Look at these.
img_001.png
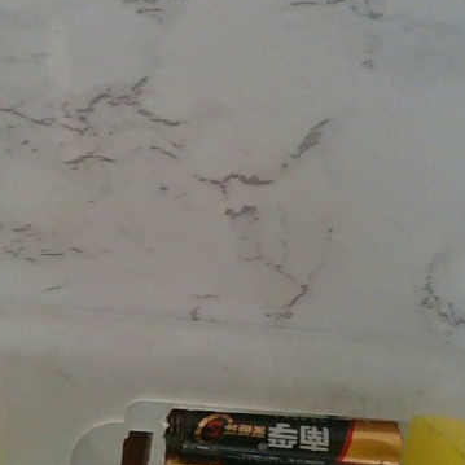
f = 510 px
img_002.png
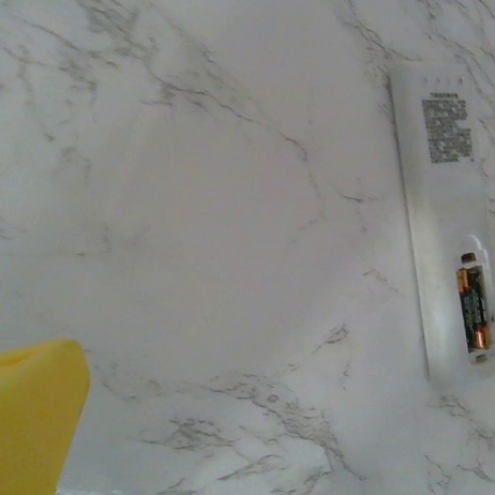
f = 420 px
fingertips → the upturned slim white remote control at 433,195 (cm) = 15.4
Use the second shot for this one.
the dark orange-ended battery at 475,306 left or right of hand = right
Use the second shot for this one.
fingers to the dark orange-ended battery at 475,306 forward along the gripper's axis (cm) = 11.4
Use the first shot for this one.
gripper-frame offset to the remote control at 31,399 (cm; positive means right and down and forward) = -2.8, -1.0, 0.0
